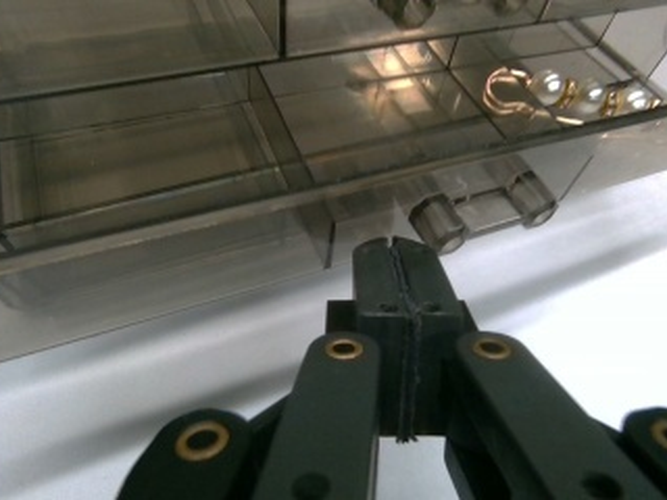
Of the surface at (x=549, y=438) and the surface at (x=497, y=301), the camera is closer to the surface at (x=549, y=438).
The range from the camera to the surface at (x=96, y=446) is 11.8 cm.
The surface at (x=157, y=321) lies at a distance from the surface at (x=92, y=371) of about 2.2 cm.
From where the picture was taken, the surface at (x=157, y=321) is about 13.8 cm away.
